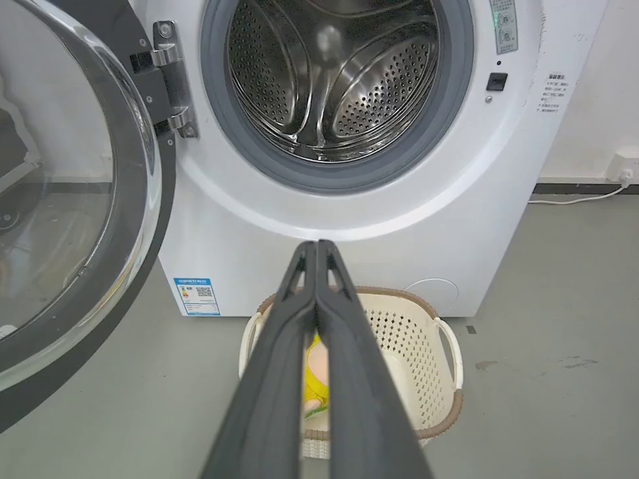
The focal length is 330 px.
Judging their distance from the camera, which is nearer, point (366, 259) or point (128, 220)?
point (128, 220)

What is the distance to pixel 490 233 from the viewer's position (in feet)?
1.72

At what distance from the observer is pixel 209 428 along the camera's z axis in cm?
53.6

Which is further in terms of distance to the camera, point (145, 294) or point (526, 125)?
point (145, 294)

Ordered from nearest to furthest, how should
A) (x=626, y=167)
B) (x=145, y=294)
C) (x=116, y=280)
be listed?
1. (x=116, y=280)
2. (x=145, y=294)
3. (x=626, y=167)

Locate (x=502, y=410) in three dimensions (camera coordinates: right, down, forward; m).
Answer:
(0.316, 0.296, 0.553)

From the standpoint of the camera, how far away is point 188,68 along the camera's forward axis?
39.9cm

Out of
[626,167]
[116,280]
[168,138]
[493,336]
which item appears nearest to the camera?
[116,280]

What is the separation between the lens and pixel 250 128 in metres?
0.46

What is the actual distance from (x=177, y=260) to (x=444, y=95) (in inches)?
19.64

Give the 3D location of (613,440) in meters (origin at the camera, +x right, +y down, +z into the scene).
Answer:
(0.481, 0.331, 0.505)

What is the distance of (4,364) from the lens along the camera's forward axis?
23.7 cm

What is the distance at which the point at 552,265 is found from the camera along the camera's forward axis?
82.7 cm

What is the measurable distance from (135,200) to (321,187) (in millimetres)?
264

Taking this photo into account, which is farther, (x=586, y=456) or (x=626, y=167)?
(x=626, y=167)

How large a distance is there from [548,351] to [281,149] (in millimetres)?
649

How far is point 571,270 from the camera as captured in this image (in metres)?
0.81

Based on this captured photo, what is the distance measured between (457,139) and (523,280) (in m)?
0.52

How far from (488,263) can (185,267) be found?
53.9 cm

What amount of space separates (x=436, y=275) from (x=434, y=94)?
31.0cm

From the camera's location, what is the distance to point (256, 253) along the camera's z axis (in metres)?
0.56

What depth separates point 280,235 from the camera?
1.756 ft

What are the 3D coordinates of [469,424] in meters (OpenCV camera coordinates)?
(0.248, 0.309, 0.536)
